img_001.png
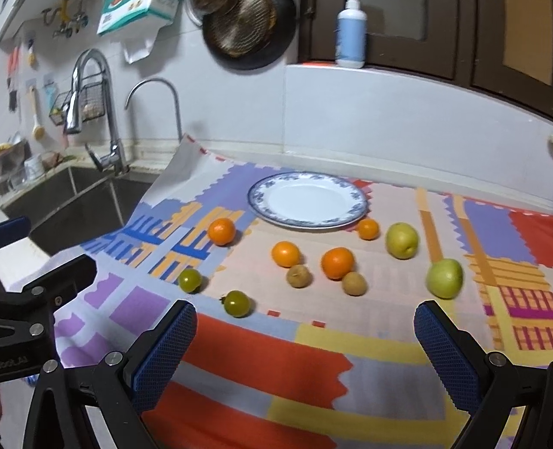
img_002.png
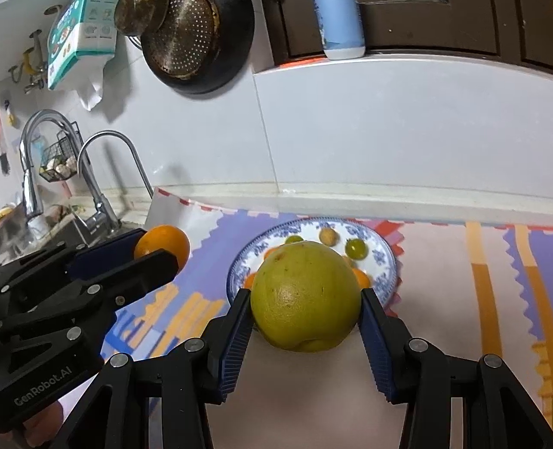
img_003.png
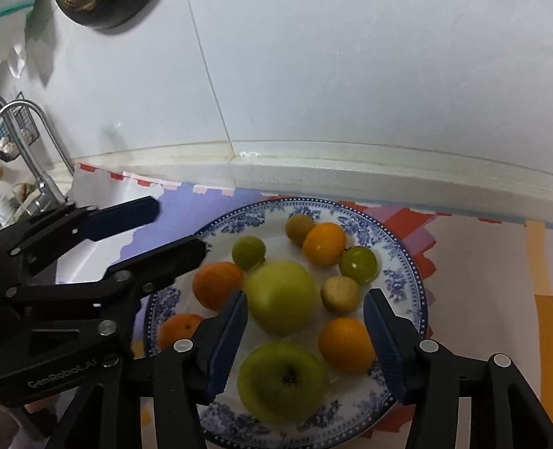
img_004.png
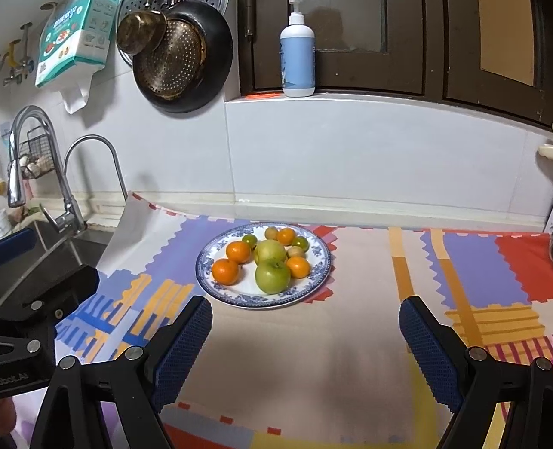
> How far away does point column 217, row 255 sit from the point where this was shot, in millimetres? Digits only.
445
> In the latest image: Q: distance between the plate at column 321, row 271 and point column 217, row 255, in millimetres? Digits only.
179
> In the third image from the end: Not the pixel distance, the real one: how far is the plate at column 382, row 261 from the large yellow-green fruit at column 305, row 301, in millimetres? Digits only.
251
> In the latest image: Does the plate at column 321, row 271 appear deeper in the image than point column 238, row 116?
no
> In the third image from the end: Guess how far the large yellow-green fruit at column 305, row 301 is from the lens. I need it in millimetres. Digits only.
92
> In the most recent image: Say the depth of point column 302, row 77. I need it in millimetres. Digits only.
398
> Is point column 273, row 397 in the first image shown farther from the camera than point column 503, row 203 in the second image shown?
no
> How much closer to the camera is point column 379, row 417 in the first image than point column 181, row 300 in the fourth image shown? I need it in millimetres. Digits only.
199
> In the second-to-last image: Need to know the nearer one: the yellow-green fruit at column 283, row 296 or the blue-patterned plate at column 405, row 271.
yellow-green fruit
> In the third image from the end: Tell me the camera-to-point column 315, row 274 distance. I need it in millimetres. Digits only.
96
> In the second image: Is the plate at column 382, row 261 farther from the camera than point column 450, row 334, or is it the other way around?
plate at column 382, row 261
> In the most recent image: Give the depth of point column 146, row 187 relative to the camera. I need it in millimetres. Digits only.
588
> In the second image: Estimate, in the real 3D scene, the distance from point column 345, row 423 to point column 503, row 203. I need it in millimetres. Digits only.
359
